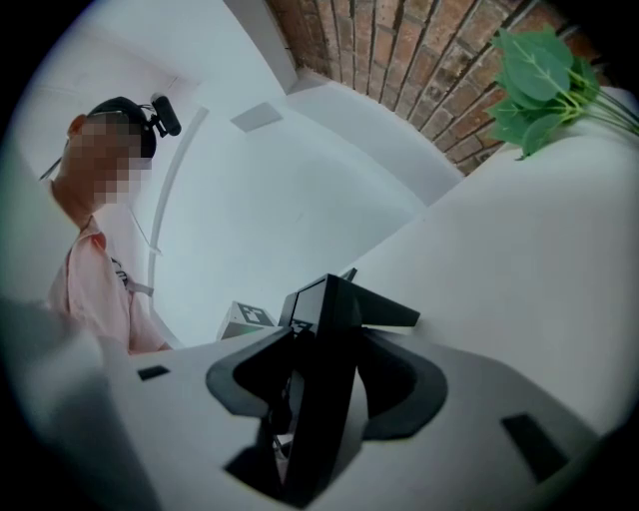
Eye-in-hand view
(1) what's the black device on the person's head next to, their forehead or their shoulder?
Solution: The black device is next to their forehead.
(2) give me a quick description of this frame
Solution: A fisheye view past a black gripper shows a person in a pink shirt wearing a head-mounted device on the left, white surfaces around, and green leaves by a brick area at the top right.
(3) how far apart the point @ (324, 339) and the point at (395, 212)
I need it in cm. A rough figure will do. Don't use digits.
Solution: sixty-six centimetres
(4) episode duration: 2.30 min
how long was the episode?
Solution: The episode lasted 2.30 min.
(5) Need to know the nearer one: the point @ (324, 339) or the point at (196, 173).
Solution: the point @ (324, 339)
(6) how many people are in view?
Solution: There is one person in view.
